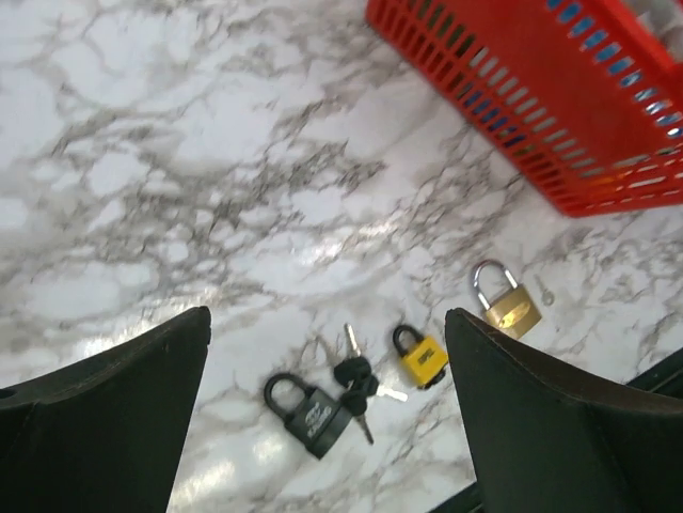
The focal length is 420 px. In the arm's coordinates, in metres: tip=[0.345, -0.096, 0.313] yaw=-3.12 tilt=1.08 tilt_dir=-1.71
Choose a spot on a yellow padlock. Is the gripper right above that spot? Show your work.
Yellow padlock: pixel (425, 360)
Where the gripper would land: (256, 330)
Error right in the picture ≈ 0.176 m
Error up in the picture ≈ -0.032 m
Picture right, in the arm's axes = (cos(yaw), sin(yaw)) = (cos(-3.12), sin(-3.12)) = (-1.000, -0.022)
Picture up, in the arm's axes = (-sin(yaw), cos(yaw)) = (0.022, -1.000)
Move = error right × picture right + error up × picture up = 0.176 × (-1.000, -0.022) + (-0.032) × (0.022, -1.000) = (-0.177, 0.028) m
Target = tip + move = (0.345, -0.096) + (-0.177, 0.028) = (0.168, -0.068) m
Distance to move = √((-0.177)² + 0.028²) = 0.179 m
Lined up (within 0.02 m)? 0.179 ≥ 0.02, so no
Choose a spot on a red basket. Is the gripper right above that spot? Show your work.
Red basket: pixel (562, 80)
Where the gripper would land: (256, 330)
Error right in the picture ≈ 0.266 m
Error up in the picture ≈ 0.232 m
Picture right, in the arm's axes = (cos(yaw), sin(yaw)) = (cos(-3.12), sin(-3.12)) = (-1.000, -0.022)
Picture up, in the arm's axes = (-sin(yaw), cos(yaw)) = (0.022, -1.000)
Move = error right × picture right + error up × picture up = 0.266 × (-1.000, -0.022) + 0.232 × (0.022, -1.000) = (-0.261, -0.238) m
Target = tip + move = (0.345, -0.096) + (-0.261, -0.238) = (0.084, -0.334) m
Distance to move = √((-0.261)² + (-0.238)²) = 0.353 m
Lined up (within 0.02 m)? 0.353 ≥ 0.02, so no
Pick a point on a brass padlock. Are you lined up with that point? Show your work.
Brass padlock: pixel (513, 312)
Where the gripper would land: (256, 330)
Error right in the picture ≈ 0.302 m
Error up in the picture ≈ 0.021 m
Picture right, in the arm's axes = (cos(yaw), sin(yaw)) = (cos(-3.12), sin(-3.12)) = (-1.000, -0.022)
Picture up, in the arm's axes = (-sin(yaw), cos(yaw)) = (0.022, -1.000)
Move = error right × picture right + error up × picture up = 0.302 × (-1.000, -0.022) + 0.021 × (0.022, -1.000) = (-0.302, -0.028) m
Target = tip + move = (0.345, -0.096) + (-0.302, -0.028) = (0.043, -0.124) m
Distance to move = √((-0.302)² + (-0.028)²) = 0.303 m
Lined up (within 0.02 m)? 0.303 ≥ 0.02, so no
